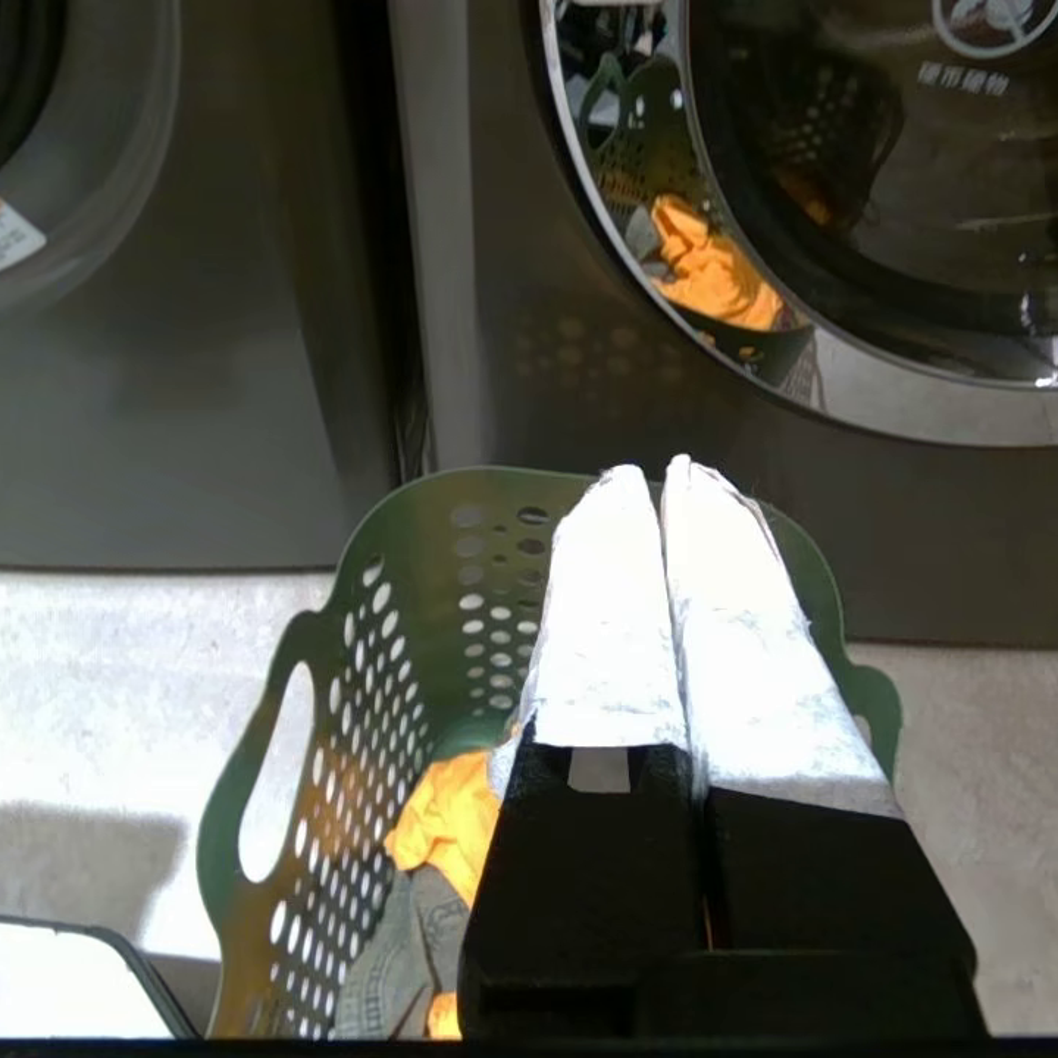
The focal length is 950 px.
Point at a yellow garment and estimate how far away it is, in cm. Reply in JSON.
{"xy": [714, 284], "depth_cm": 50.9}
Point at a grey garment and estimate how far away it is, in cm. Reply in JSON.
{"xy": [401, 972], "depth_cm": 56.3}
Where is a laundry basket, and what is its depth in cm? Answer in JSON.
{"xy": [415, 648], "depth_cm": 62.7}
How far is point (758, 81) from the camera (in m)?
0.42
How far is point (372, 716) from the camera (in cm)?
58.4
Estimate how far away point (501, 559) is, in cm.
60.1
